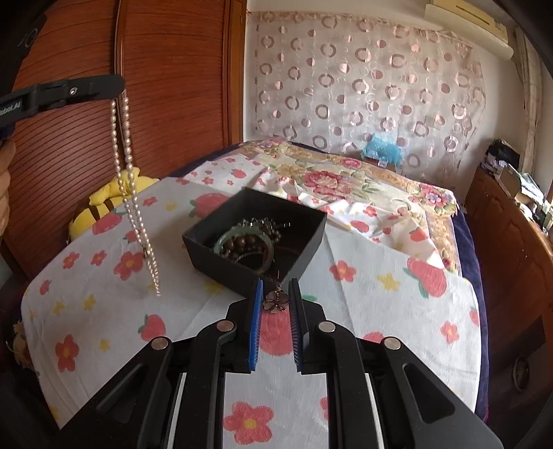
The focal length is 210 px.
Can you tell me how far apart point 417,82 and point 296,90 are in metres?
1.166

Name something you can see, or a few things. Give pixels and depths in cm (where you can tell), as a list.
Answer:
- dark bead bracelet [241, 247]
- green bangle [224, 238]
- small flower pendant [274, 301]
- pearl necklace [128, 162]
- sheet [380, 311]: 21.5 cm
- black box [304, 256]: 22.0 cm

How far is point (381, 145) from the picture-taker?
166.9 cm

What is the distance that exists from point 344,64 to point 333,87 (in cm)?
26.4

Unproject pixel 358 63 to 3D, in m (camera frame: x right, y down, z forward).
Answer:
(0.726, -1.488, 1.312)

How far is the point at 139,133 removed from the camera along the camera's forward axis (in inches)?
29.08

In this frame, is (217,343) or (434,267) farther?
(434,267)

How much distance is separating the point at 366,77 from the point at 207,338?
2082mm

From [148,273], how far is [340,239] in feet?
0.914

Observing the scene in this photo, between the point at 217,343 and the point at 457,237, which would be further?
the point at 457,237

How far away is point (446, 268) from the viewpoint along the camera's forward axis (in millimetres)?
606

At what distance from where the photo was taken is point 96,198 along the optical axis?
0.486 metres

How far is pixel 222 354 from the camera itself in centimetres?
6.7

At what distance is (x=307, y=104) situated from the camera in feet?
5.816

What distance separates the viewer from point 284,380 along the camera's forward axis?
161mm

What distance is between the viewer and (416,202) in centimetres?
96.7

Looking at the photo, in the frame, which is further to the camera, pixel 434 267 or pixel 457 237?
pixel 457 237

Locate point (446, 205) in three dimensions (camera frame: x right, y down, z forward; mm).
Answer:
(964, -154, 913)
